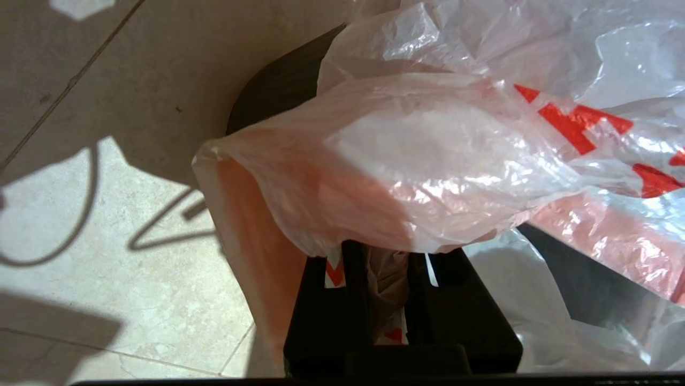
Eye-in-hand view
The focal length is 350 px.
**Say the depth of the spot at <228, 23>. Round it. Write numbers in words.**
thirty-five centimetres

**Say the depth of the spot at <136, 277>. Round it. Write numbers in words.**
thirty-six centimetres

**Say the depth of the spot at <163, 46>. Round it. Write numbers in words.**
thirty-two centimetres

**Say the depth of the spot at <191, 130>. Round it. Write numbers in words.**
thirty-six centimetres

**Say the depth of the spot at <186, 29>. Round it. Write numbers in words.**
thirty-three centimetres

